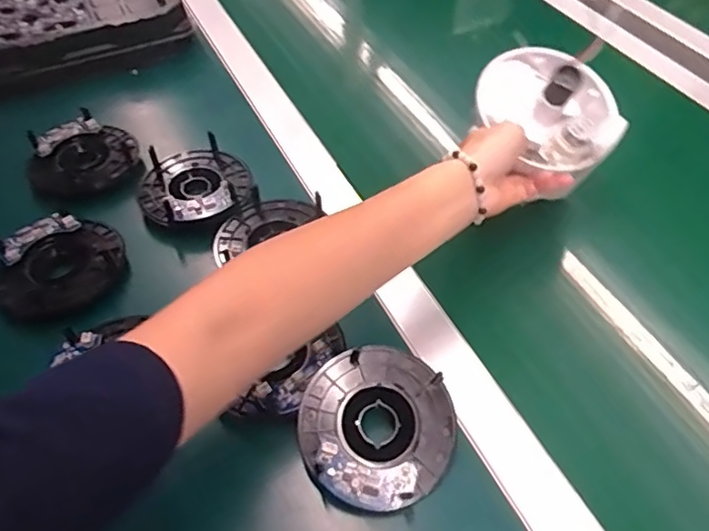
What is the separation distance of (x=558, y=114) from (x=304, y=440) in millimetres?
329

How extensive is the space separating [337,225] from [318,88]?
1324 mm

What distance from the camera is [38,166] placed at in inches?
22.18

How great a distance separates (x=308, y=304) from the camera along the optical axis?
0.36 m

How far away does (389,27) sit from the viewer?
125.4 cm

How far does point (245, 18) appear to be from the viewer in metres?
1.39

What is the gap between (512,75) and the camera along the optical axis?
0.51 meters

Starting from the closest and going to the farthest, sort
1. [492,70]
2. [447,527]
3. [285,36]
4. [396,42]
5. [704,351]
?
[447,527], [492,70], [704,351], [396,42], [285,36]

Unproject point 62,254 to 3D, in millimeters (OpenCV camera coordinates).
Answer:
(-248, -10, 501)

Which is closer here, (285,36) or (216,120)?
(216,120)

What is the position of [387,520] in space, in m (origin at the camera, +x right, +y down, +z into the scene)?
(0.021, 0.164, 0.378)

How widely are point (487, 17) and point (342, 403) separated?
87.5cm

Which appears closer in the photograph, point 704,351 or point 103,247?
point 103,247

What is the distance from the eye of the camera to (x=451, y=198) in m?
0.40

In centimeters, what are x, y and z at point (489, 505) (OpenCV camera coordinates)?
(8.6, 15.3, 37.6)

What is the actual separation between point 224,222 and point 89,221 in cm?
12.3

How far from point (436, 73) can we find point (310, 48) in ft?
1.53

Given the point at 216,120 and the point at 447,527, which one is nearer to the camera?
the point at 447,527

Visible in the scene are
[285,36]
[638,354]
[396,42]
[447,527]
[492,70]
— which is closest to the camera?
[447,527]

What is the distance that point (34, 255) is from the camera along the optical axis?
1.630 ft

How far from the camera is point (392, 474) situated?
37.2cm

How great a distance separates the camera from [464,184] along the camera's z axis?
0.41m

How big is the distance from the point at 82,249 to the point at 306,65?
3.916ft
